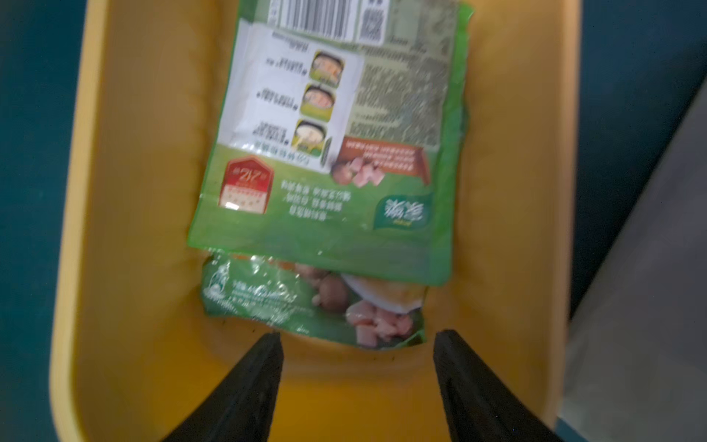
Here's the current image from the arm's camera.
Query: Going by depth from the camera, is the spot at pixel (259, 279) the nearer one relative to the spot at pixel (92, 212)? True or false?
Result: false
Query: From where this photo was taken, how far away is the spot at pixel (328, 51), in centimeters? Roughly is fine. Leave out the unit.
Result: 12
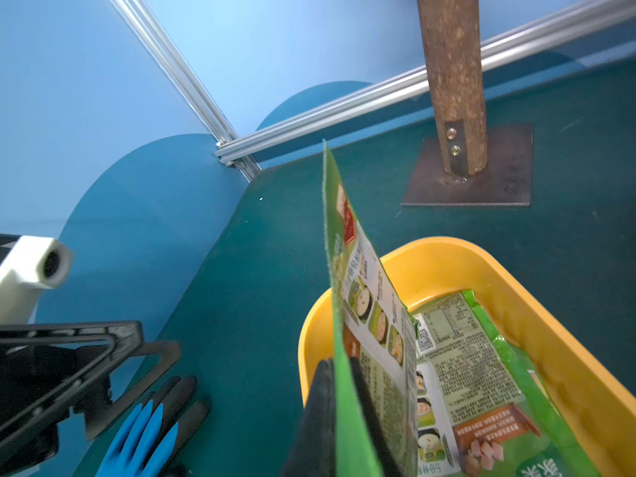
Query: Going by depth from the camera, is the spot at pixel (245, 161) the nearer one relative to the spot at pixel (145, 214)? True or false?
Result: false
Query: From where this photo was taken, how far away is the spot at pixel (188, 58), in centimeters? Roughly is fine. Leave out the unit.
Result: 55
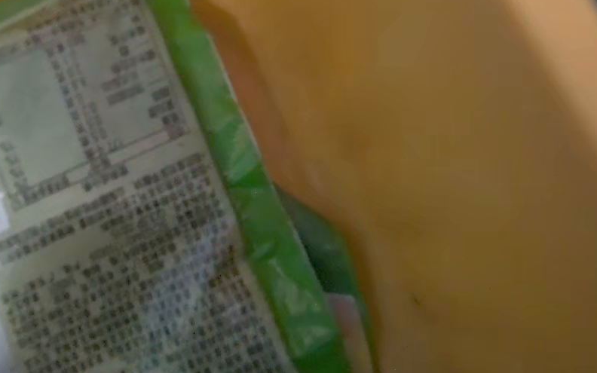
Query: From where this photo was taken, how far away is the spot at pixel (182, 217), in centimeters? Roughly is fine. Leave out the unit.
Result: 9
